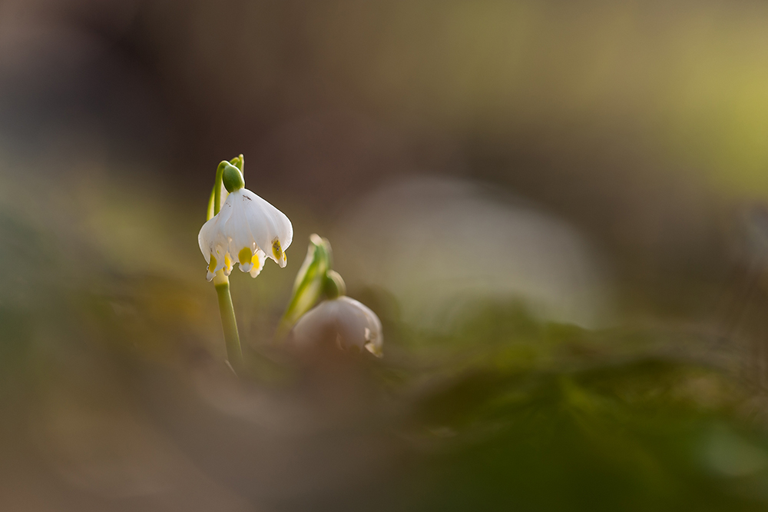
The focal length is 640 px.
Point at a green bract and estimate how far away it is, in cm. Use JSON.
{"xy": [308, 281], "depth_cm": 16.9}
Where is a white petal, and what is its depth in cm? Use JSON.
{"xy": [268, 227], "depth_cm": 14.9}
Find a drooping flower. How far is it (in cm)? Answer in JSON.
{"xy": [243, 231], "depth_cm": 14.6}
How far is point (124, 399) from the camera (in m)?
0.071
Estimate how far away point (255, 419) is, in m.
0.072
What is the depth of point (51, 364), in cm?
7.2
